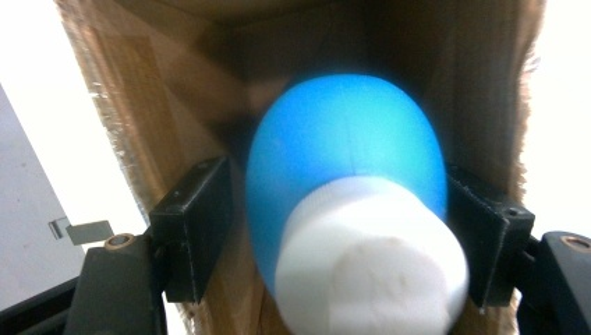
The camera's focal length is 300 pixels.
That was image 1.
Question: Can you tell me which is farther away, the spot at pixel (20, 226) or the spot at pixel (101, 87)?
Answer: spot at pixel (20, 226)

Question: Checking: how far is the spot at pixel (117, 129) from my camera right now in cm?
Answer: 6.3

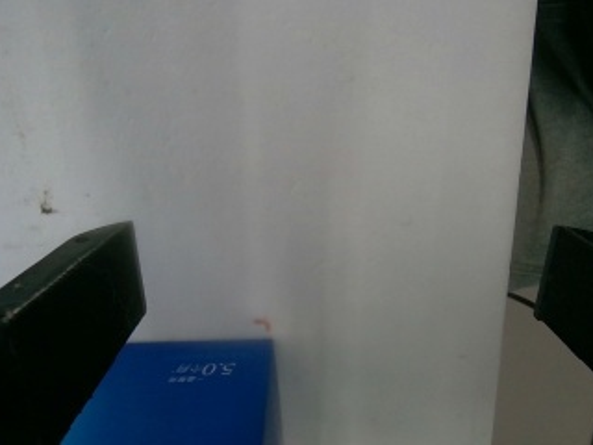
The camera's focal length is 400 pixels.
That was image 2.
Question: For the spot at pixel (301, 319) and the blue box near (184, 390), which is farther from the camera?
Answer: spot at pixel (301, 319)

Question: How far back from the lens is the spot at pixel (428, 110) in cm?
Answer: 20.3

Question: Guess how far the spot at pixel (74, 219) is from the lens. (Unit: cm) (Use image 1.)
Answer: 29.3

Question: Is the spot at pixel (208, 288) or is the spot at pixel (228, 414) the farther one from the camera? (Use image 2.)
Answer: spot at pixel (208, 288)

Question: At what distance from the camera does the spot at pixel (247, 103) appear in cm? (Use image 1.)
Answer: 21.1

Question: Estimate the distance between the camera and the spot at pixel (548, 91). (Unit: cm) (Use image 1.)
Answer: 22.2

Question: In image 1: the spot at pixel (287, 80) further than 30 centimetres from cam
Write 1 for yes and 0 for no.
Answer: 0

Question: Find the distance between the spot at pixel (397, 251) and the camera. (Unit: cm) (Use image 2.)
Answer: 22.6

